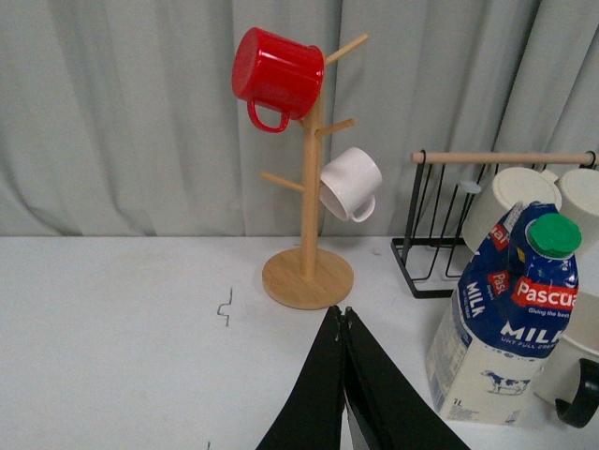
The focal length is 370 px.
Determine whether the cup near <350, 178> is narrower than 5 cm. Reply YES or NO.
NO
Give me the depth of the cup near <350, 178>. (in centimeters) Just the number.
45.0
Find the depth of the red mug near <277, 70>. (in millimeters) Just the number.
340
